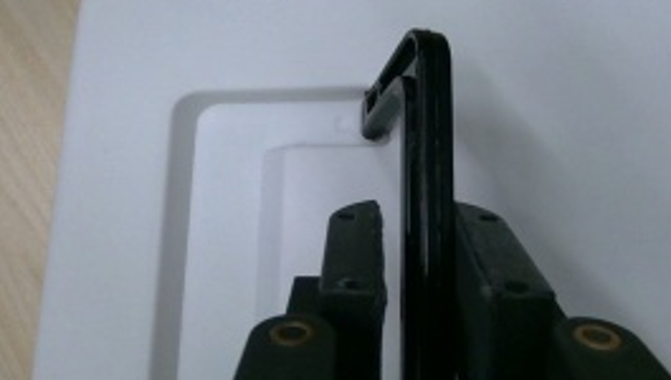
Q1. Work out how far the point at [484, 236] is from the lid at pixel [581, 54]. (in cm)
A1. About 8.3 centimeters, straight-line.

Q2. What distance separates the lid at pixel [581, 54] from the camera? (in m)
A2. Around 0.141 meters.

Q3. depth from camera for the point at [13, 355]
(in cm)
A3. 17.2 centimeters from the camera.

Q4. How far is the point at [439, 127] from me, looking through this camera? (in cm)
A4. The camera is 8.3 centimeters from the point at [439, 127].

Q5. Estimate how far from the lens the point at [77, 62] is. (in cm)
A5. Close to 16.0 centimeters.

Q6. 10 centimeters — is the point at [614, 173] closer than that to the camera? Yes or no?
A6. No.

